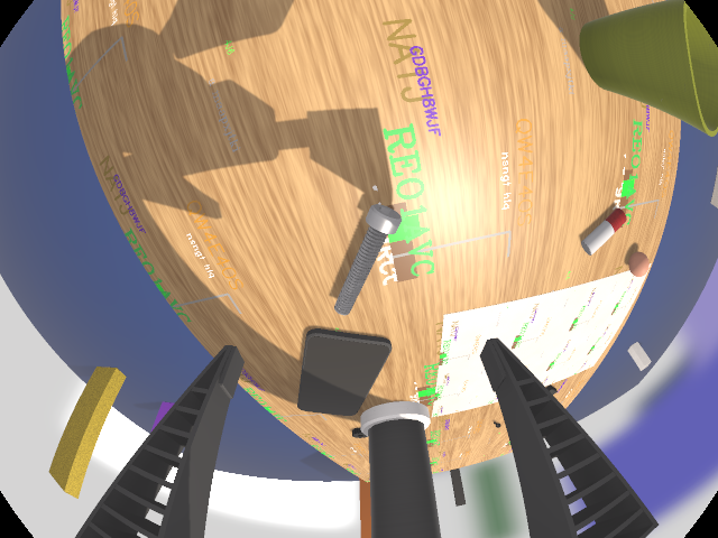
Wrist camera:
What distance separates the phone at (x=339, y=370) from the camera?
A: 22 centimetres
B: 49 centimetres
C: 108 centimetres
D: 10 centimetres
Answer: A: 22 centimetres
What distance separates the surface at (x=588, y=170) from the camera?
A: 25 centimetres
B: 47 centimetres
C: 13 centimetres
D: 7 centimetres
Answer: C: 13 centimetres
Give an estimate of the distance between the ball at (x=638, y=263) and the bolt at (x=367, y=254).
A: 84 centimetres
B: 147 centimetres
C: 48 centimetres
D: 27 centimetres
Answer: D: 27 centimetres
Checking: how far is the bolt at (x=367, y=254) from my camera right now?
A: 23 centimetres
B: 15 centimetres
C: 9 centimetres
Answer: B: 15 centimetres
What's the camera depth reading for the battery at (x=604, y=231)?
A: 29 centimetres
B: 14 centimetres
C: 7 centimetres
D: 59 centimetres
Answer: B: 14 centimetres
